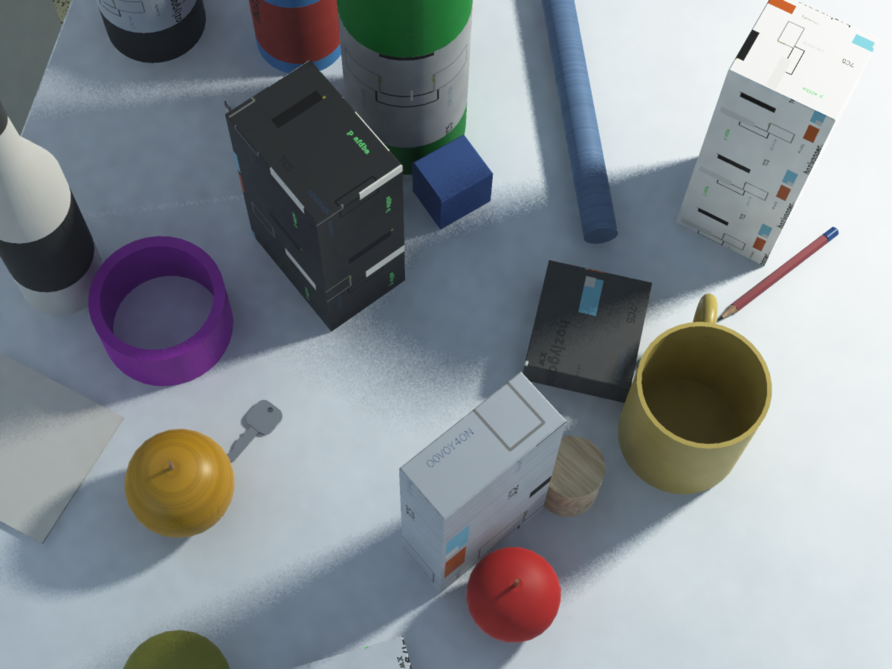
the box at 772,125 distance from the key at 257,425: 392 millimeters.
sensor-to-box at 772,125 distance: 929 millimeters.
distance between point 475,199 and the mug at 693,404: 212 millimeters.
